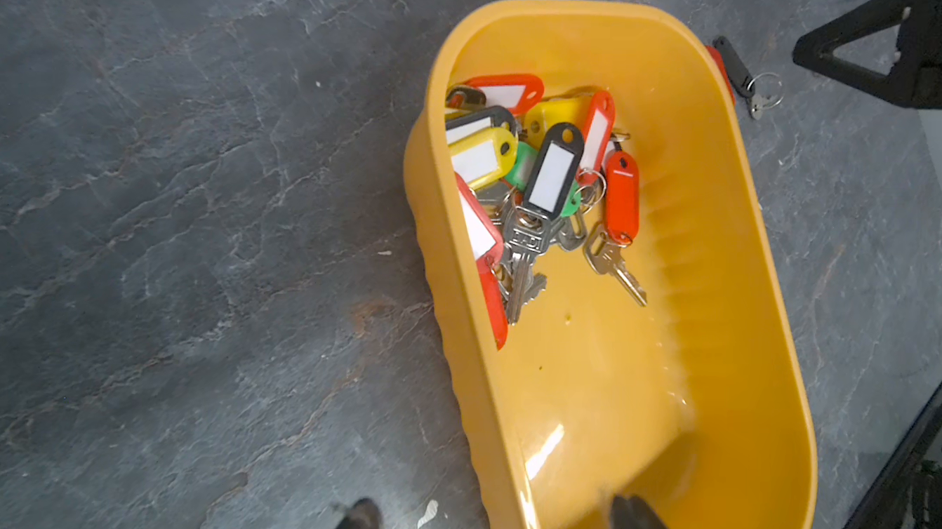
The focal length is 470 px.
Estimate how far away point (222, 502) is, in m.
0.165
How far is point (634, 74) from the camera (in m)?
0.243
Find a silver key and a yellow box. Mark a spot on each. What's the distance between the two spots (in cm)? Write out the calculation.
Silver key: at (601, 250), depth: about 25.6 cm
Yellow box: at (653, 402), depth: about 26.5 cm
Difference across the image: about 8.6 cm
Depth difference = 26.5 - 25.6 = 0.9 cm
Straight-line distance = sqrt(difference across the image^2 + depth difference^2) = sqrt(8.6^2 + 0.9^2) = 8.6 cm
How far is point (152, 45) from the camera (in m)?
0.171
